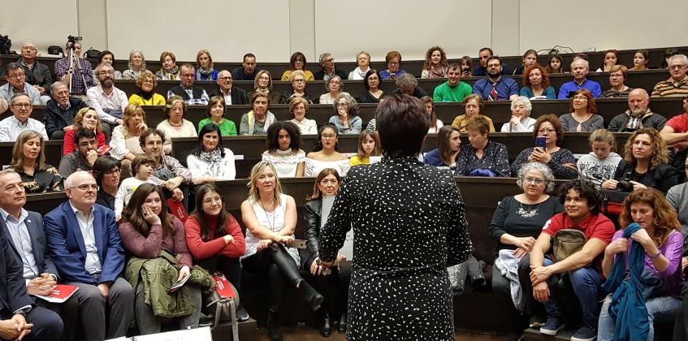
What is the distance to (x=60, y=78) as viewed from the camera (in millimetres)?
6490

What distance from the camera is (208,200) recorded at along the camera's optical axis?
11.4ft

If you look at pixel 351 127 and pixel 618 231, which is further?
pixel 351 127

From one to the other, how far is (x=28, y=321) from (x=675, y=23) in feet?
26.8

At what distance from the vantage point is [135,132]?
4677mm

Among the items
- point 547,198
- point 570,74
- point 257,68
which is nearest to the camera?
point 547,198

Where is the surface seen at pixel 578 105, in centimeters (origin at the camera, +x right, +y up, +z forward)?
(188, 52, 491)

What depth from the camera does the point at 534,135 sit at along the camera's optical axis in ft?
14.6

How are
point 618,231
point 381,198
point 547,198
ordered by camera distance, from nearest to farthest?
point 381,198 < point 618,231 < point 547,198

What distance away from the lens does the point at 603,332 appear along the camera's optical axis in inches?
115

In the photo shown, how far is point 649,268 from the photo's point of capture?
289 cm

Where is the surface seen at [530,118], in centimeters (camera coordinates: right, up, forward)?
(162, 46, 532)

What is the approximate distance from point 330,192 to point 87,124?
189 cm

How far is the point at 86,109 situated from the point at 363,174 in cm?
348

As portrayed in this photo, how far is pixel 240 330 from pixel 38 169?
158cm

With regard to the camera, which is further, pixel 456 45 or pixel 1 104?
pixel 456 45

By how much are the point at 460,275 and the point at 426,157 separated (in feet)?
4.31

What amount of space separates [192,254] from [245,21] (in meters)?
6.26

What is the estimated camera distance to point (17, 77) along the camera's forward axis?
5487 mm

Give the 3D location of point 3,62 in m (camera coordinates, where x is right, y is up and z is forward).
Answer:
(-3.93, 1.24, 6.96)

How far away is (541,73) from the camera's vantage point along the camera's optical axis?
602 centimetres

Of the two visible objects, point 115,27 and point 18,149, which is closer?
point 18,149

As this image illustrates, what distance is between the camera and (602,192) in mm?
3476
